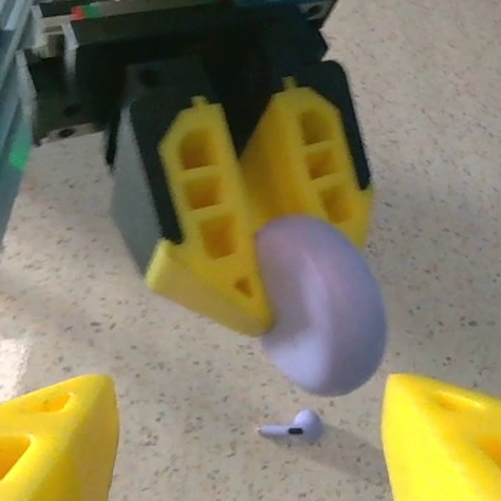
1. The lilac earbud seen at (307, 425) is the target. How far do I shift sideways and vertically to align?
Right by 3.2 centimetres, down by 16.4 centimetres.
